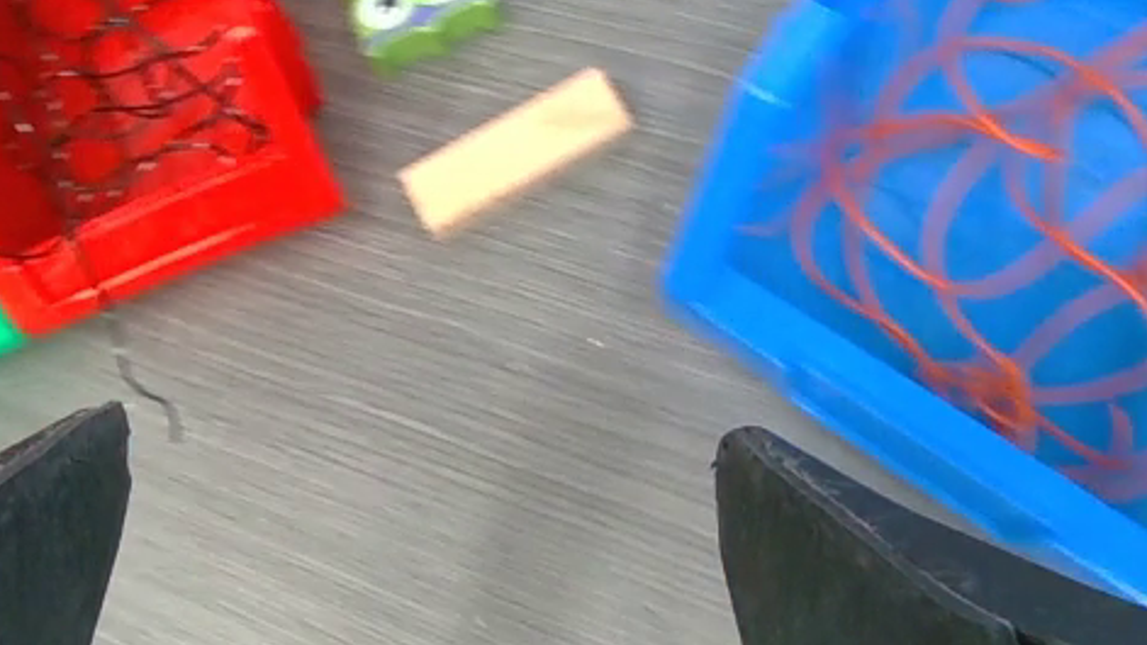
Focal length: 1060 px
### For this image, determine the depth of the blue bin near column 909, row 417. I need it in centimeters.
25.8 centimeters

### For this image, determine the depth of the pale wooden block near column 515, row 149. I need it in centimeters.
34.8 centimeters

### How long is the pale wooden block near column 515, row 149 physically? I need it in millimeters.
78 millimeters

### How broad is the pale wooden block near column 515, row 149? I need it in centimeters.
2.7 centimeters

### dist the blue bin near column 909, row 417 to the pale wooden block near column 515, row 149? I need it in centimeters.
15.1 centimeters

